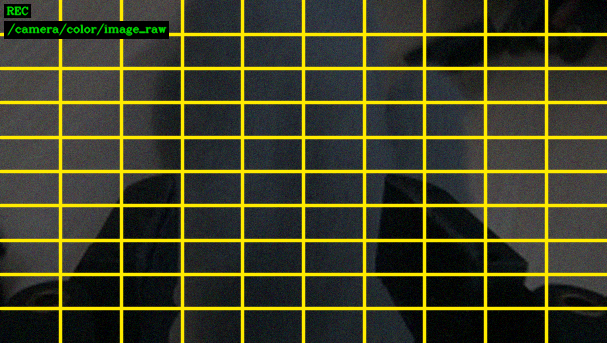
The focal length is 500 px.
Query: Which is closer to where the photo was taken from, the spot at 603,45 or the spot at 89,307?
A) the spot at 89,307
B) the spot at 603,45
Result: A
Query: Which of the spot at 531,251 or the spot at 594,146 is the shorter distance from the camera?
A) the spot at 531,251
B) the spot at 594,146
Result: A
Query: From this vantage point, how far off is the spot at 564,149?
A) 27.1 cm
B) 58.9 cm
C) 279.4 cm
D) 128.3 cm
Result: A
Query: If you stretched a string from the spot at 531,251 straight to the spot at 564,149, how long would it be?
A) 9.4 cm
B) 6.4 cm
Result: B
